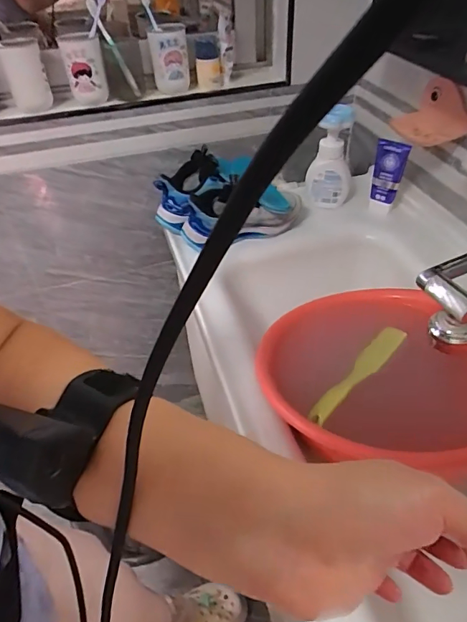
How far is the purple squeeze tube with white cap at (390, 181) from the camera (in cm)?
84.8
